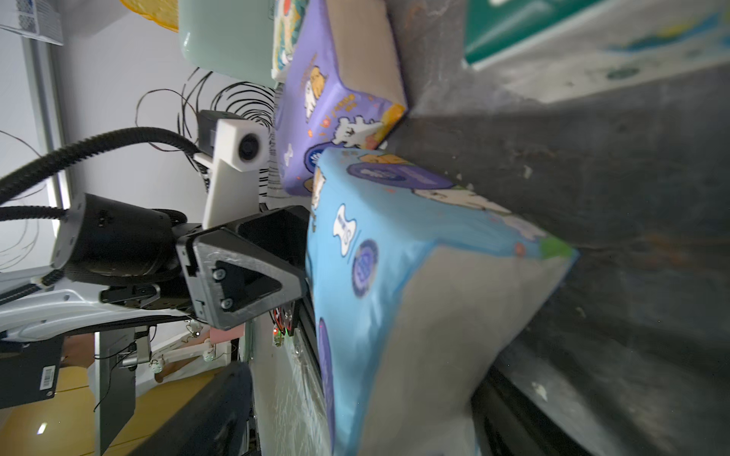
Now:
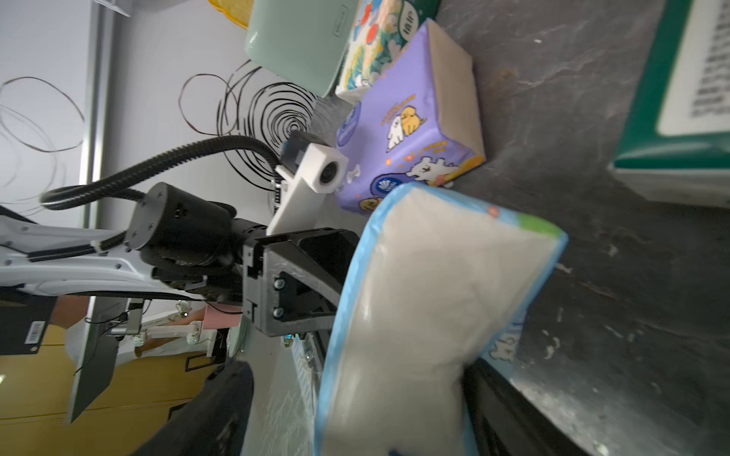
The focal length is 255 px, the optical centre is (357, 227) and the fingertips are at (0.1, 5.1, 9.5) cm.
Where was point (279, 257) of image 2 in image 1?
[209, 246]
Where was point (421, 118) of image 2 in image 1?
[324, 76]
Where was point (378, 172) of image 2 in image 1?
[305, 146]
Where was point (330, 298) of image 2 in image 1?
[271, 274]
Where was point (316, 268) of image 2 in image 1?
[254, 249]
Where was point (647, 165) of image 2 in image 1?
[494, 50]
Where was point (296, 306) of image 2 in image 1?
[249, 295]
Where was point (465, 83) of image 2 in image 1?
[377, 30]
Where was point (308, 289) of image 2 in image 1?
[254, 273]
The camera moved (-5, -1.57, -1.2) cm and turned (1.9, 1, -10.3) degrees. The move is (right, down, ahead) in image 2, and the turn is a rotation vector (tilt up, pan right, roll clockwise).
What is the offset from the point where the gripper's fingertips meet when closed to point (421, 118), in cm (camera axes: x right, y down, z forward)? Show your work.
Same point in image 1: (324, 76)
Lens distortion: small
With the camera's turn undone = (324, 76) rotated by (-1.9, -1, 10.3) degrees = (346, 83)
Parallax in x = 346 − 421 = -75 px
Pixels from centre = 346 − 357 = -11 px
Depth = (focal length × move right − pixels from centre × move ahead) ÷ parallax = (255 × (-5) − (-11) × (-1.2)) ÷ (-75) = (-1275 − 13.2) ÷ (-75) = -1288.2 ÷ (-75) = 17.2 cm
Right of the camera ≈ 4.3 cm
Down from the camera ≈ -6.8 cm
From the fingertips = (right, down, depth) − fingertips = (4.3, -6.8, 17.2) − (0.1, 5.1, 9.5) = (4.2, -11.9, 7.7) cm
Is that point where the fingertips would close? no
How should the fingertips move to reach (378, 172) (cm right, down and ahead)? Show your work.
Same point in image 1: (305, 146)
Lens distortion: small
With the camera's turn undone = (305, 146) rotated by (-1.9, -1, 10.3) degrees = (315, 147)
Parallax in x = 315 − 378 = -63 px
Pixels from centre = 315 − 357 = -42 px
Depth = (focal length × move right − pixels from centre × move ahead) ÷ parallax = (255 × (-5) − (-42) × (-1.2)) ÷ (-63) = (-1275 − 50.4) ÷ (-63) = -1325.4 ÷ (-63) = 21.0 cm
Right of the camera ≈ 1.7 cm
Down from the camera ≈ -4.2 cm
From the fingertips = (right, down, depth) − fingertips = (1.7, -4.2, 21.0) − (0.1, 5.1, 9.5) = (1.6, -9.3, 11.5) cm
Is that point where the fingertips would close? no
